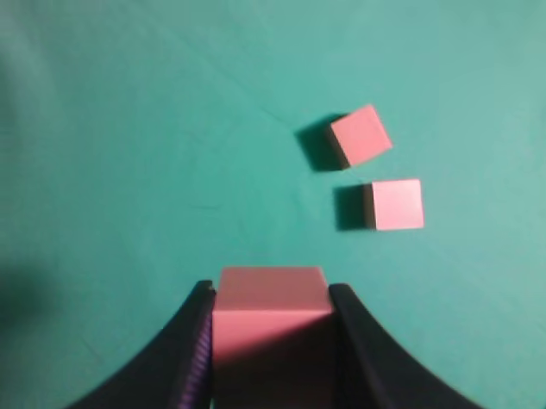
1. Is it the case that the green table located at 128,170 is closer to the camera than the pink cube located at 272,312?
no
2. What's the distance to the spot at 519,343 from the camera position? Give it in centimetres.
30.6cm
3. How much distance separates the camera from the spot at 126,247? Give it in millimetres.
294mm
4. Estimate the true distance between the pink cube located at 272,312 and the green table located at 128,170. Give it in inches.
8.8in
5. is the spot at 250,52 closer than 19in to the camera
yes
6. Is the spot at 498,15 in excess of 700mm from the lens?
no
